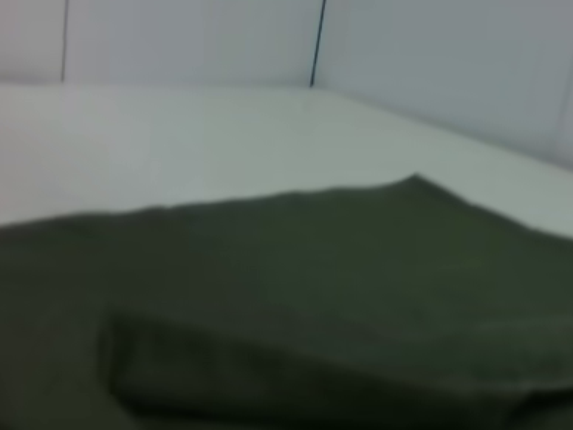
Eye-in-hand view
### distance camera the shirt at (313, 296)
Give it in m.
0.52

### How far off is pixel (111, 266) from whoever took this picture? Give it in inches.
20

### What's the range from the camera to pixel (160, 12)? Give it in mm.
1087

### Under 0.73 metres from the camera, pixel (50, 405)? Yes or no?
Yes.

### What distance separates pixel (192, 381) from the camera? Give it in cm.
37

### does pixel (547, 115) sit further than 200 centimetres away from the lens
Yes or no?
No.

